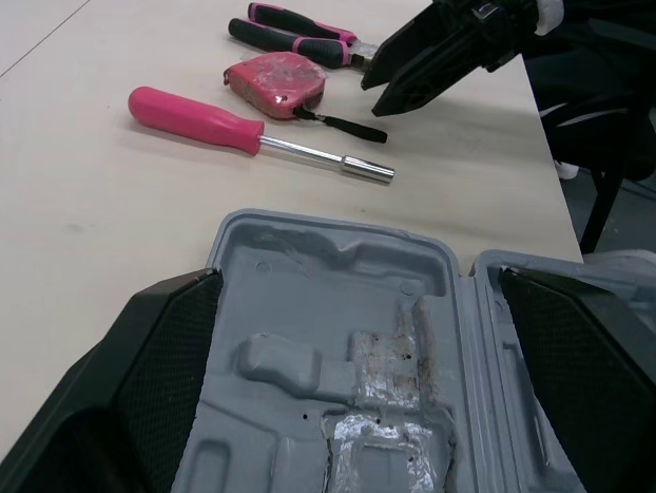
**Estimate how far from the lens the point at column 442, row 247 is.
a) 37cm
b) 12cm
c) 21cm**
c

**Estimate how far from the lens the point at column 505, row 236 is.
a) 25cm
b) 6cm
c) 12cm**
a

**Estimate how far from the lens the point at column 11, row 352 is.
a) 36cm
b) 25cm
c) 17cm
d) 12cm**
c

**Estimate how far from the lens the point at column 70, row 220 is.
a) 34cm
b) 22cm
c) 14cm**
b

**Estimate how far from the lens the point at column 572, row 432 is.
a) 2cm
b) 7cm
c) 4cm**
b

